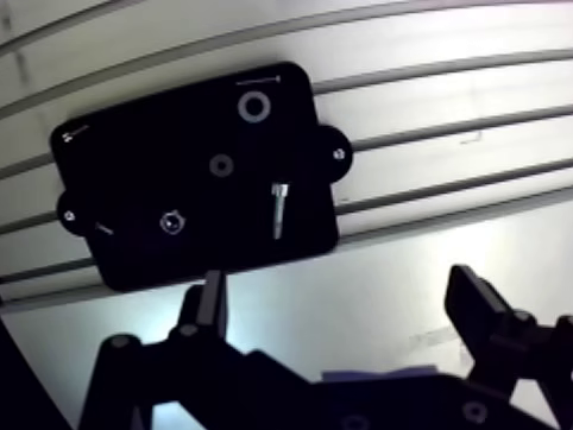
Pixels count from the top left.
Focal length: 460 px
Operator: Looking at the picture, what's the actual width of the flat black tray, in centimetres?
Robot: 15.4 centimetres
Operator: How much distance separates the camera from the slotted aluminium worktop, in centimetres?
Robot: 33.3 centimetres
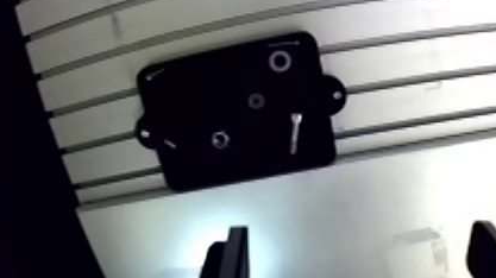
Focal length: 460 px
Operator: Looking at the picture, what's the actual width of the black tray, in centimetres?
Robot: 15.2 centimetres
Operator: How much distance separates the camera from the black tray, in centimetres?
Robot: 48.8 centimetres
